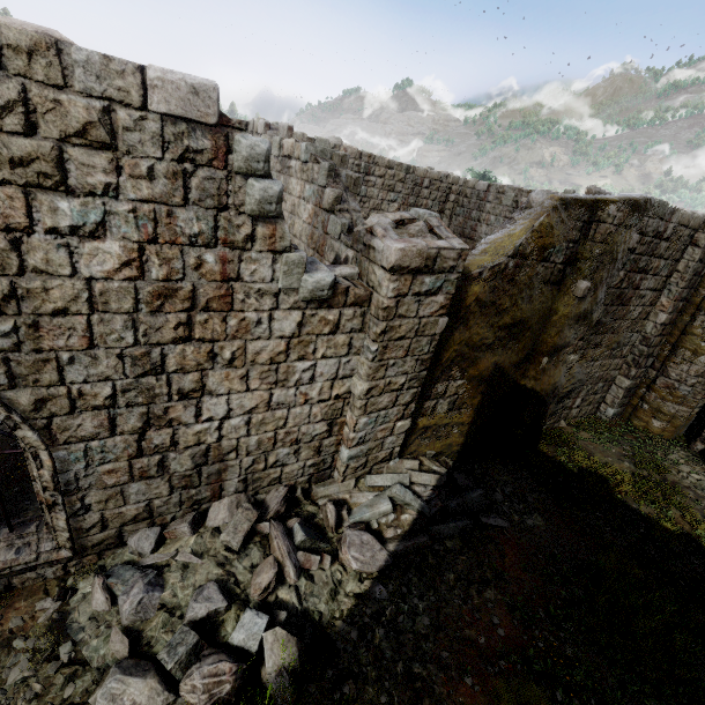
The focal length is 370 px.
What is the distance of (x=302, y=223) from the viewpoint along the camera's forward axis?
8.59m

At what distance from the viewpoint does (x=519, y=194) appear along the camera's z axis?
14216mm

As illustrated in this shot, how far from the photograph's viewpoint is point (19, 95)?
299 centimetres

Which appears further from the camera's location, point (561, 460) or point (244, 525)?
point (561, 460)

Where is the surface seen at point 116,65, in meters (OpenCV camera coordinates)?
(-2.03, -2.47, 3.15)

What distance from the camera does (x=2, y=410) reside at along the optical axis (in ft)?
13.2

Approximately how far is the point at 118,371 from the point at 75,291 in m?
1.02

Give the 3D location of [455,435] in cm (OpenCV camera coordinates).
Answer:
(235, 187, 841)

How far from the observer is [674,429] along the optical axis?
1122 centimetres

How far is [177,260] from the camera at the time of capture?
13.4 ft

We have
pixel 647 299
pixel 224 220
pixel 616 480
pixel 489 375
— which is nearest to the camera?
pixel 224 220

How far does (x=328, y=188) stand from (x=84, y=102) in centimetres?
461

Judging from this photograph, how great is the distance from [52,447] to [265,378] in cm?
259

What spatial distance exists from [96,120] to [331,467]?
5.96m

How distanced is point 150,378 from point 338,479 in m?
3.89

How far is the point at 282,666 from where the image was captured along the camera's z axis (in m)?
4.41

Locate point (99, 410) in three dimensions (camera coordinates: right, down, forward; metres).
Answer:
(-3.05, 0.70, 4.50)

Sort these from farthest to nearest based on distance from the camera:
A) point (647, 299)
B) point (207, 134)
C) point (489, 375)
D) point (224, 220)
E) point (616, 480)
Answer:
point (647, 299) → point (616, 480) → point (489, 375) → point (224, 220) → point (207, 134)

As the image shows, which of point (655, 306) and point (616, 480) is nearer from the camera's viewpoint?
point (616, 480)

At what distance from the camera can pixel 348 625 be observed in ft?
17.3

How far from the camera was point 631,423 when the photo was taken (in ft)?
38.7

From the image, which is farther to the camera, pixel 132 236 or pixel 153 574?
pixel 153 574

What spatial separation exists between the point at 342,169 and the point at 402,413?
5204mm
